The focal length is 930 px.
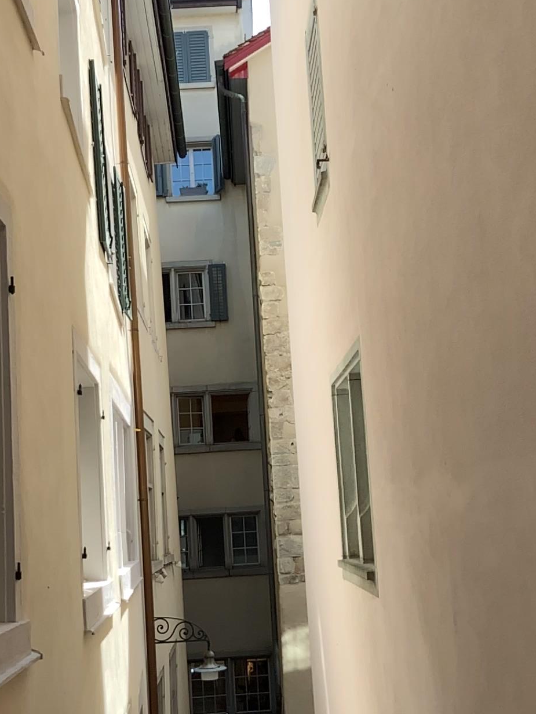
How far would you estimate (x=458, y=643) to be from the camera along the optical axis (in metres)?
3.32

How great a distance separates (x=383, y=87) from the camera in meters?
4.26

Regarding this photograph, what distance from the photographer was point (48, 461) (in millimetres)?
4356

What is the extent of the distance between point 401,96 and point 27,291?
1.76 metres

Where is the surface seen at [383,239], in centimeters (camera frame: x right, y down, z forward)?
(54, -55, 439)

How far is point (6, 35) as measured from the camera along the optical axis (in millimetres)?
3857

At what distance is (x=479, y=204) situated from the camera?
280 centimetres

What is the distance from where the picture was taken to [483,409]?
9.50 ft

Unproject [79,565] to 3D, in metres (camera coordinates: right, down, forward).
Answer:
(-1.00, 1.10, 4.83)

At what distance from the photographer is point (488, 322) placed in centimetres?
280

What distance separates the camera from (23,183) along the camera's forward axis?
395 centimetres

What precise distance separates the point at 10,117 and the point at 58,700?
249 centimetres

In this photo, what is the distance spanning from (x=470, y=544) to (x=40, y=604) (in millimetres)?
1912

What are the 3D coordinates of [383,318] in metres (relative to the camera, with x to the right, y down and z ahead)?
(0.56, -0.19, 4.52)

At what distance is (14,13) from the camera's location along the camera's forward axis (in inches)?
160
